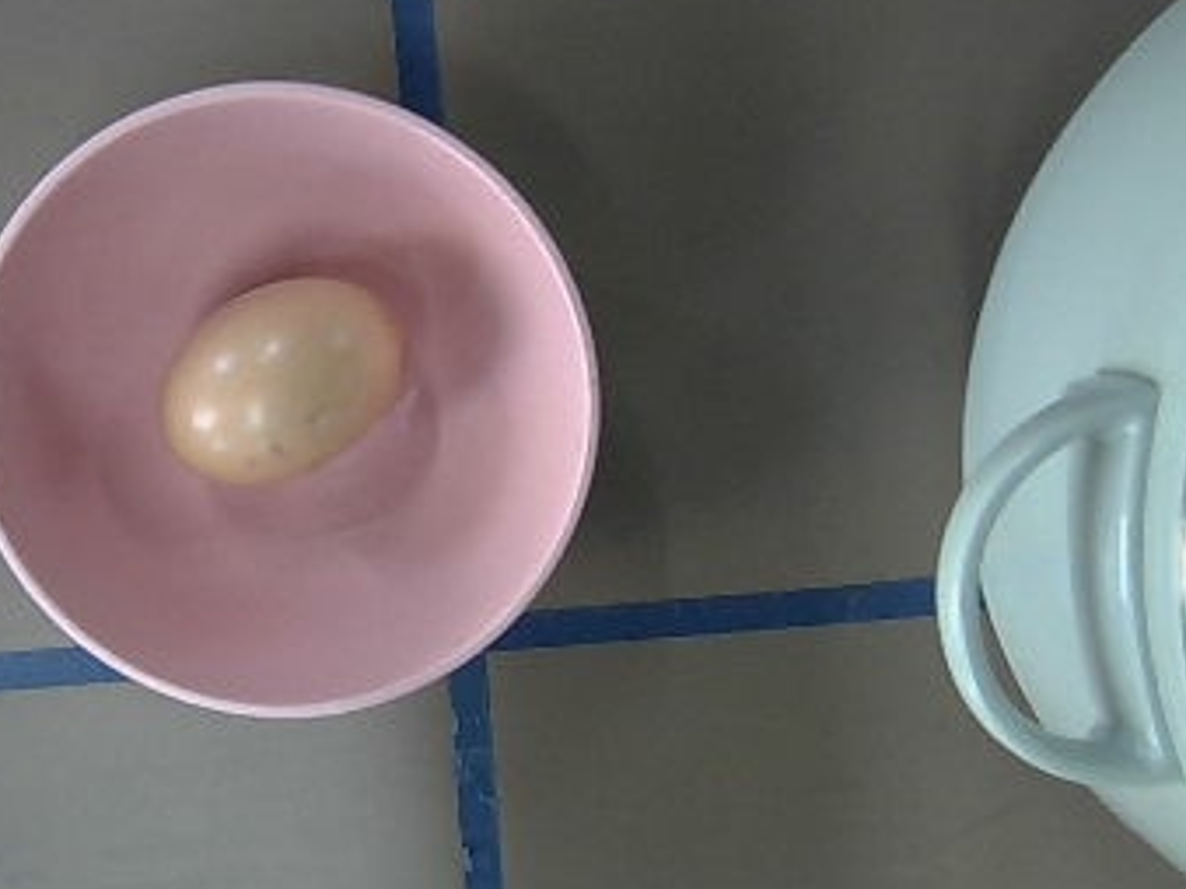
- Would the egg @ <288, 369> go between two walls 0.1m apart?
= yes
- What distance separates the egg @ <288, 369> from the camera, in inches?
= 14
